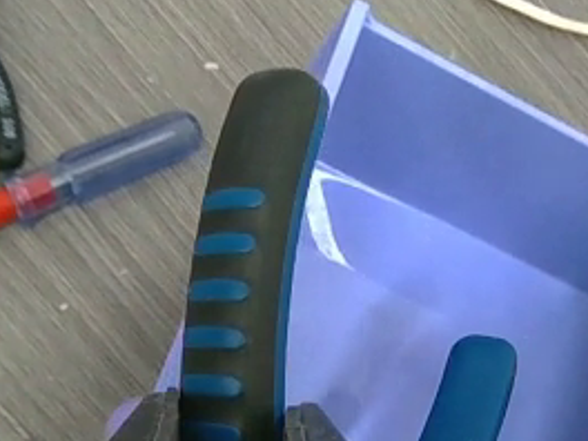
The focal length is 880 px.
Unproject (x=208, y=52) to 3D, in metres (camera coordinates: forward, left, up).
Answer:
(0.384, 0.037, 0.072)

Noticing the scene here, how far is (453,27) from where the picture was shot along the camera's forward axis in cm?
43.6

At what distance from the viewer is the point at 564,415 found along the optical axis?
28.9 centimetres

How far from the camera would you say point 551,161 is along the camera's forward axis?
249mm

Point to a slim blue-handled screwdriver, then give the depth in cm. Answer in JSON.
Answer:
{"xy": [67, 177], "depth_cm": 32.9}

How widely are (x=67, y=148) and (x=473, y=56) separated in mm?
201

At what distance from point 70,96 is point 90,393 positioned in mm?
120

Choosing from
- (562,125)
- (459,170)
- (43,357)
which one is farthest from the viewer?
(43,357)

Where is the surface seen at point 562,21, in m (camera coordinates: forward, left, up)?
(0.456, -0.133, 0.098)

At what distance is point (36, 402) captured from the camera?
0.313 meters

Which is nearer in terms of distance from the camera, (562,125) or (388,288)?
(562,125)

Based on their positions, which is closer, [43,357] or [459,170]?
[459,170]

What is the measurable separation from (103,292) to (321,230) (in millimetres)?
102

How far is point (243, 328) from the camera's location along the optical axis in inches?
5.34

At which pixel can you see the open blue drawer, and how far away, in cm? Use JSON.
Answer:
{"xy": [535, 181], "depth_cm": 26.0}

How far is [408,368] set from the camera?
27.5cm

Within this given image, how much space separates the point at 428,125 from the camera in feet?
0.827

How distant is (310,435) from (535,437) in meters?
0.184

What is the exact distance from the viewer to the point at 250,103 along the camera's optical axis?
0.149 m
